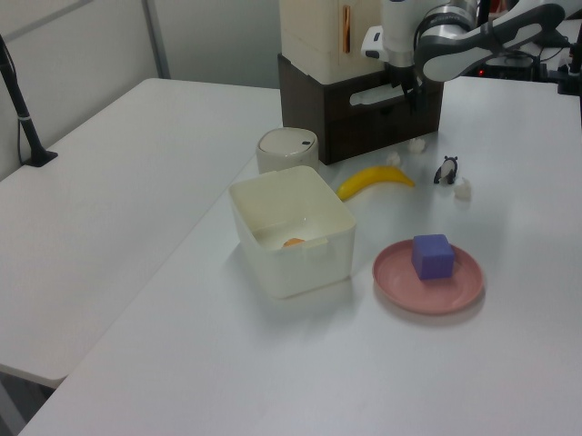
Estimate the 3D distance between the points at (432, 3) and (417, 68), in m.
0.182
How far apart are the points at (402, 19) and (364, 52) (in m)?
0.148
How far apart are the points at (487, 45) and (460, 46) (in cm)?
4.5
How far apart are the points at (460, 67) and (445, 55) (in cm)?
3.9
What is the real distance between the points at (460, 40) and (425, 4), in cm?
10.7
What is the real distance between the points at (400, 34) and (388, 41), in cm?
4.4
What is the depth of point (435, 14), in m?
1.016
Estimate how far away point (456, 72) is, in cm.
100.4
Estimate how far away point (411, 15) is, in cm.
102.3
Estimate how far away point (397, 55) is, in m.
1.123
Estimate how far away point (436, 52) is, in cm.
98.3
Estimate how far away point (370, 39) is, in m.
1.161
